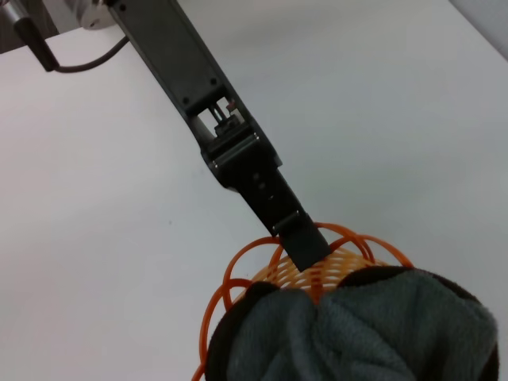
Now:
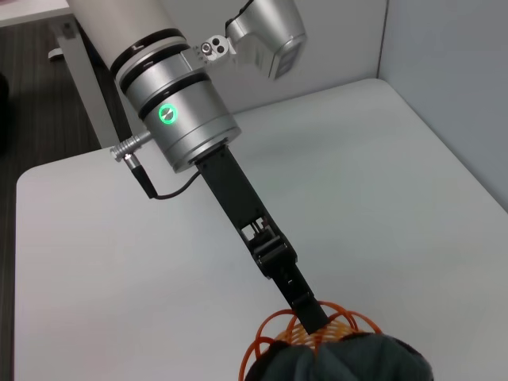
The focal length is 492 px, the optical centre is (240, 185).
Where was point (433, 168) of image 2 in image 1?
[464, 45]
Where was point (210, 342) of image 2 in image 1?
[186, 267]
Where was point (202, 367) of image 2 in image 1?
[177, 296]
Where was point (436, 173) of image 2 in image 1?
[468, 51]
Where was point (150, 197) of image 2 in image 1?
[48, 68]
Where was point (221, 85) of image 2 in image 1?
out of view
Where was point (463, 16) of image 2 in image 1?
out of view
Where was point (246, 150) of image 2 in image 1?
[227, 31]
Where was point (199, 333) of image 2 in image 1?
[173, 257]
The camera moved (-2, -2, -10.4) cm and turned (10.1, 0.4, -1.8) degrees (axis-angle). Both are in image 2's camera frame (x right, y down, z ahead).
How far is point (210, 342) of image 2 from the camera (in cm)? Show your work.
Match in image 1: (186, 267)
Lens distortion: small
With the camera's turn undone = (186, 267) rotated by (-10.1, -0.4, 1.8) degrees = (176, 358)
Parallax in x = 176 - 210 = -34 px
Pixels from centre = 176 - 240 = -64 px
Depth = (focal length * move right - pixels from centre * move ahead) / parallax = (492 * (-2) - (-64) * (-10.4)) / (-34) = (-984 - 665.6) / (-34) = -1649.6 / (-34) = 48.5 cm
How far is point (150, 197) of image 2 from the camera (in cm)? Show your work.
Match in image 1: (48, 68)
Lens distortion: small
With the camera's turn undone = (48, 68) rotated by (-10.1, -0.4, 1.8) degrees = (52, 151)
Parallax in x = 52 - 150 = -98 px
Pixels from centre = 52 - 240 = -188 px
Depth = (focal length * move right - pixels from centre * move ahead) / parallax = (492 * (-2) - (-188) * (-10.4)) / (-98) = (-984 - 1955.2) / (-98) = -2939.2 / (-98) = 30.0 cm
